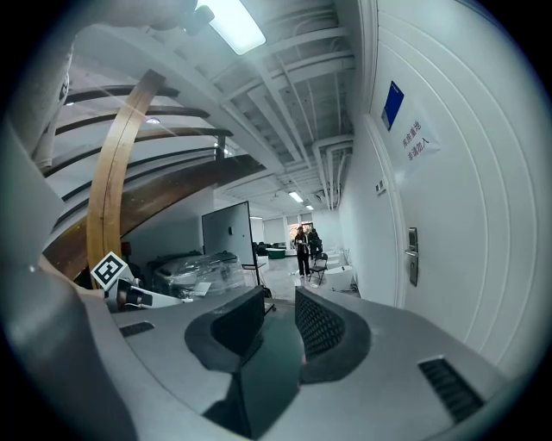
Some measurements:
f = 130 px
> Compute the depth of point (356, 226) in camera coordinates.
2270 mm.
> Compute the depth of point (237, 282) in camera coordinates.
1091 mm.
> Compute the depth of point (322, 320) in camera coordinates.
63 mm.
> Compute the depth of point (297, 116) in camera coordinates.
1335 mm.
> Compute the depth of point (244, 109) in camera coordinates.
1171 mm.
